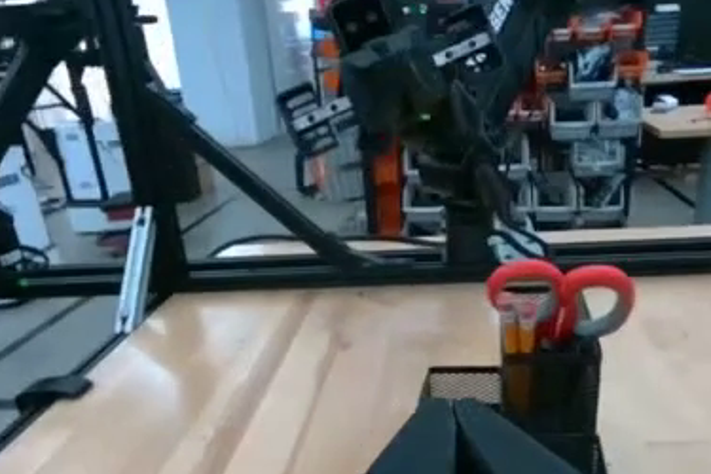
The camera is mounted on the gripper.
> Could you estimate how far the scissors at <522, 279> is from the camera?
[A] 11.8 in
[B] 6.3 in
A
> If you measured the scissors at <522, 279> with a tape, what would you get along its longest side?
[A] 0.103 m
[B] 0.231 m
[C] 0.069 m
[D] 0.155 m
C
